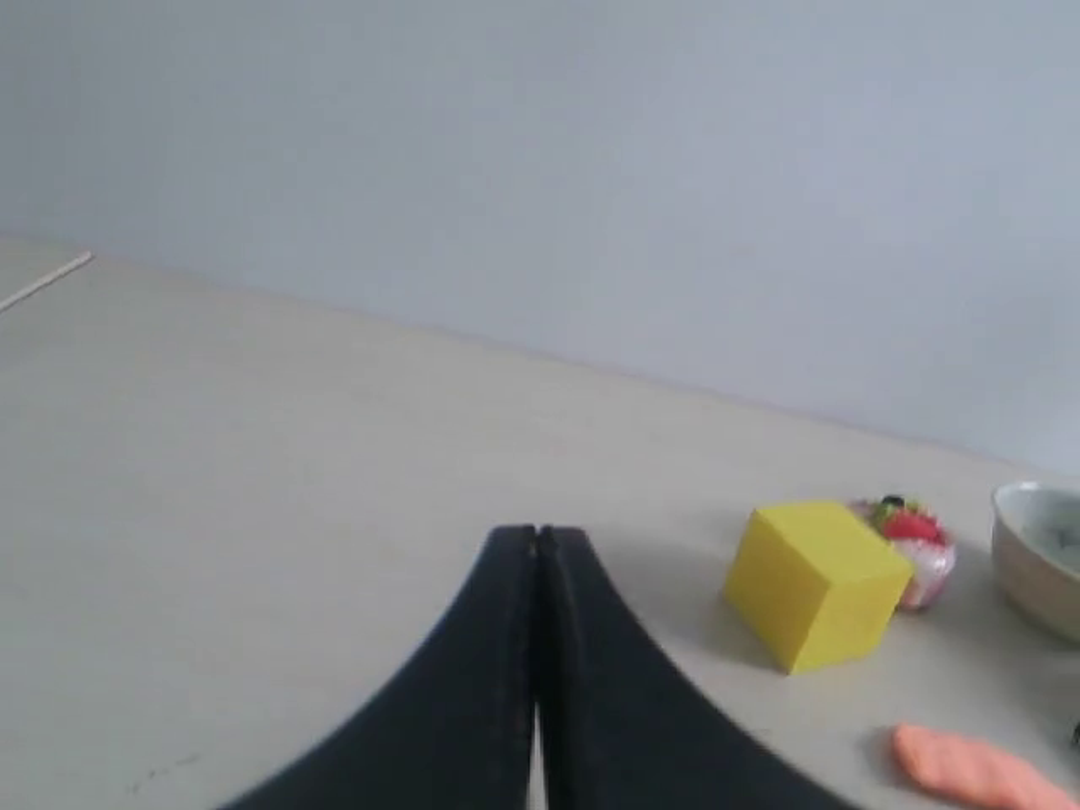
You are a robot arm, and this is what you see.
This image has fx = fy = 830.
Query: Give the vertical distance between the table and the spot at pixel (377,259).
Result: Its height is 5.1 cm.
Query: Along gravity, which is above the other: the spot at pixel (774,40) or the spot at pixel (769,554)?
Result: It's the spot at pixel (774,40).
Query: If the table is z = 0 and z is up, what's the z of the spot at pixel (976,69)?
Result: It's 28.8 cm up.
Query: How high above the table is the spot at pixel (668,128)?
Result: It's 20.2 cm up.
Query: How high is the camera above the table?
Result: The camera is at 28.8 cm.
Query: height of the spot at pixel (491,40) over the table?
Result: It's 23.2 cm up.
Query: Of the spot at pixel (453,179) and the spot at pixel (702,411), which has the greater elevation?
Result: The spot at pixel (453,179) is higher.
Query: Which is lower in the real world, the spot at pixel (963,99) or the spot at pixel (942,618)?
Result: The spot at pixel (942,618) is lower.
